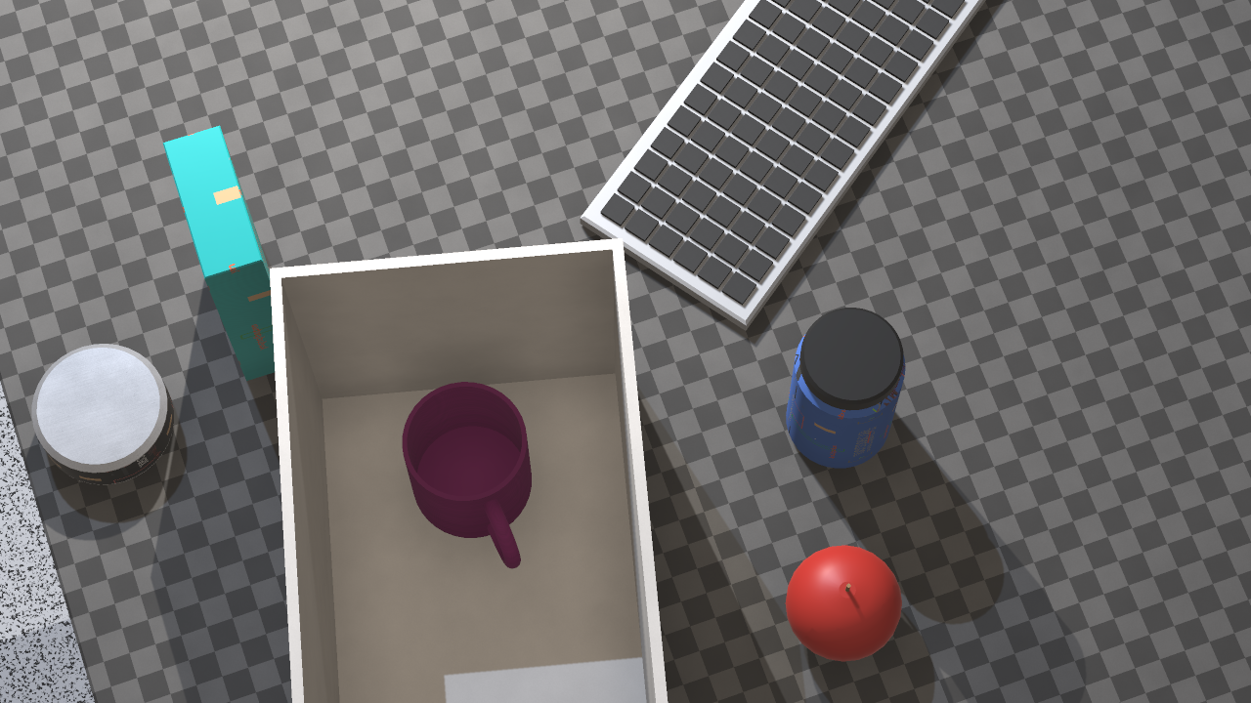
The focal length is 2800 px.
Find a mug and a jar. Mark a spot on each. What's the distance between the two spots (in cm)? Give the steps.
Mug: at (469, 463), depth ≈ 176.3 cm
Jar: at (844, 388), depth ≈ 165.0 cm
Difference in the image plane ≈ 23.3 cm
Depth difference = 176.3 − 165.0 = 11.3 cm
Straight-line distance = √(difference in the image plane² + depth difference²) = √(23.3² + 11.3²) = 25.9 cm
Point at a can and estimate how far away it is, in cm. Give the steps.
Pixel: (103, 414)
Edge pixels: (66, 355), (140, 473)
Apparent size = √((140 − 66)² + (473 − 355)²) = 139 px
Physical size ≈ 8.8 cm
Distance from the camera = focal length × physical size ÷ apparent size = 2800 × 8.8 ÷ 139 = 177.3 cm
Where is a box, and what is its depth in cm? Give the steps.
Pixel: (226, 245)
Edge pixels: (200, 263), (260, 243)
Apparent size = √((260 − 200)² + (263 − 243)²) = 63 px
Physical size ≈ 3.6 cm
Distance from the camera = focal length × physical size ÷ apparent size = 2800 × 3.6 ÷ 63 = 160.0 cm
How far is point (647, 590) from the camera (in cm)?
151.6
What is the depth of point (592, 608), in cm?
173.5
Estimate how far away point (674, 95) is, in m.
1.839
